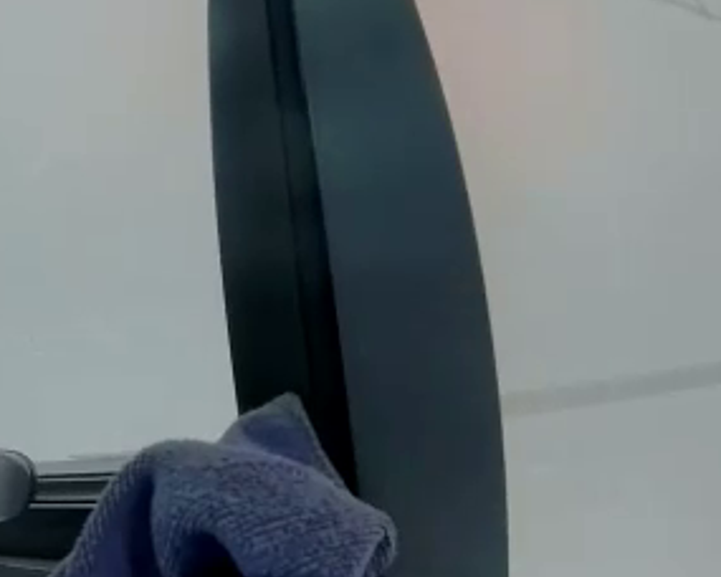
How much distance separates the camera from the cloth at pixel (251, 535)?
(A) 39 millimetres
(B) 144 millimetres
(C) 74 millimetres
(C)
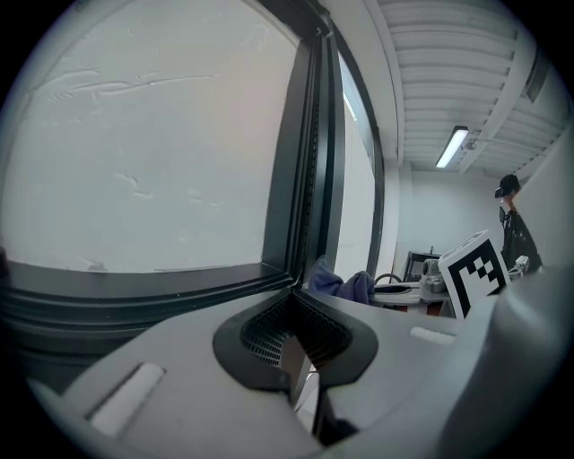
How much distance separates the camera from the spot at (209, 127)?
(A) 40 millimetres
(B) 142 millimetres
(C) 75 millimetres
(B)
